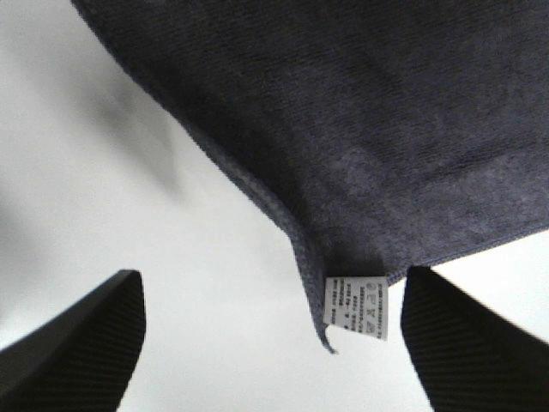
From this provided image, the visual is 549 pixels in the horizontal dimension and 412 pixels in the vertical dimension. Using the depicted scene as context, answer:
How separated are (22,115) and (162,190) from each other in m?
0.054

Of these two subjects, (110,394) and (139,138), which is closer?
(110,394)

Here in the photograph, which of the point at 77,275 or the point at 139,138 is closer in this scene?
the point at 139,138

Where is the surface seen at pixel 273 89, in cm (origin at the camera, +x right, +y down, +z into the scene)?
(0.0, -3.3, 14.4)

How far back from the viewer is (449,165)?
0.162 metres

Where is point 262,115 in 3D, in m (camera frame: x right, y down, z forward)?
(-0.004, -0.025, 0.148)

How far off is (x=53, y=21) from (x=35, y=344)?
0.327 ft

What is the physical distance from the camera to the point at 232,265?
187 millimetres

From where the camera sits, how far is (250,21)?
0.133 meters

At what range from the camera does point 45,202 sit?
0.168m

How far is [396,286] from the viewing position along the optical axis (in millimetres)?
197

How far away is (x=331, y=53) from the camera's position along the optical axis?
0.138m

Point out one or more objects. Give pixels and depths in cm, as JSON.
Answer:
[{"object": "tag", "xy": [356, 307], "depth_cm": 17.4}, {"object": "towel", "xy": [386, 129], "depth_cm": 15.3}]

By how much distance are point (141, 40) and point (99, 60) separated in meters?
0.017

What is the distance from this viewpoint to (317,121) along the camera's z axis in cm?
15.0

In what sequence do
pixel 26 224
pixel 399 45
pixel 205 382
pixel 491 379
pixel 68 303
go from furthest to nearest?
1. pixel 205 382
2. pixel 68 303
3. pixel 26 224
4. pixel 399 45
5. pixel 491 379

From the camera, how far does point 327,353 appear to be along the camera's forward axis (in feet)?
0.718
